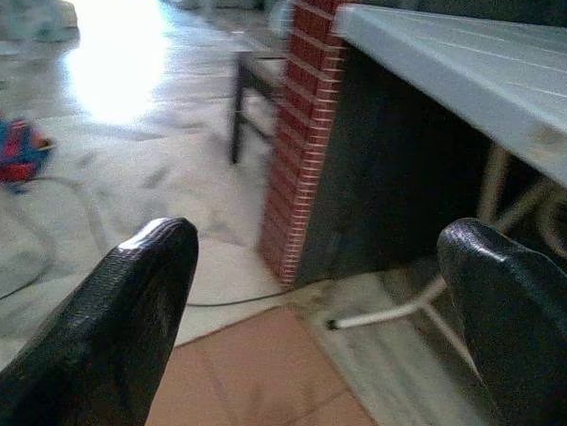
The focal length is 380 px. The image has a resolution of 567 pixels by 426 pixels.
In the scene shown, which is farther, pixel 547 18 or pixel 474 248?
pixel 547 18

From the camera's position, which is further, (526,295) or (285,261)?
(285,261)

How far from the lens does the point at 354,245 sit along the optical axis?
985 millimetres

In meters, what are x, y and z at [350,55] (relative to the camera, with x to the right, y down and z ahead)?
(0.111, -0.263, 0.633)

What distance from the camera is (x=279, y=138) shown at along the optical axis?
0.865 m

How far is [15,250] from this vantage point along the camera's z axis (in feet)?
3.309

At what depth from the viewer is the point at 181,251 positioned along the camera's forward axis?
0.088m

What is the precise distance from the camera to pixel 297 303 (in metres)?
1.012

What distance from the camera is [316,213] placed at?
85.7 centimetres

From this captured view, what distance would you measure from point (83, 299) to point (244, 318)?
93.0cm

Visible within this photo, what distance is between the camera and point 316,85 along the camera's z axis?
70.2 cm

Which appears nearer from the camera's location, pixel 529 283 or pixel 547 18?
pixel 529 283

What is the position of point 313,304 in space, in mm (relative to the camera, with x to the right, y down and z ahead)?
(79, 243, 1017)

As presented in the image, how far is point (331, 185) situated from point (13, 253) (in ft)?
2.767

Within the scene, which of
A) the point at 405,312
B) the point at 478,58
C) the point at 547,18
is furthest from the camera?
the point at 405,312

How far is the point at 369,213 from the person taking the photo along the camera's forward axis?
3.032 ft

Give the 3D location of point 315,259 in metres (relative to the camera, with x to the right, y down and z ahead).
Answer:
(0.080, 0.117, 0.964)

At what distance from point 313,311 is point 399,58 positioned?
2.253 feet

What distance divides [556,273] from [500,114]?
1.203 feet

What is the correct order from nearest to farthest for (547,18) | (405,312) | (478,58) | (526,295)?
(526,295)
(478,58)
(547,18)
(405,312)

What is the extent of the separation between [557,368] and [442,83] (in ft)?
1.440

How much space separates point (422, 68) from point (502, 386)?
458mm

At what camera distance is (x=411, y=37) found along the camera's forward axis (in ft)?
1.595
